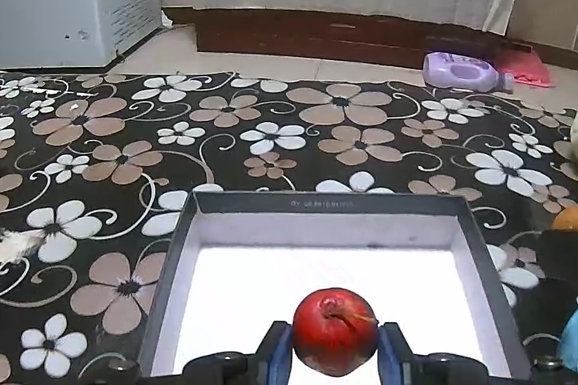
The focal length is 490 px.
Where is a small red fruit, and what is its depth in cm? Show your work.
Pixel: (335, 324)
Edges: (335, 288), (335, 376)
Size in the image = 376 - 288 = 88 px
True size ≈ 2.8 cm
Distance from the camera = focal length * true size / size in the image = 490 * 2.8 / 88 = 15.6 cm
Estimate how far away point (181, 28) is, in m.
2.036
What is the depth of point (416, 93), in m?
0.519
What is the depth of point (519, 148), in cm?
44.2
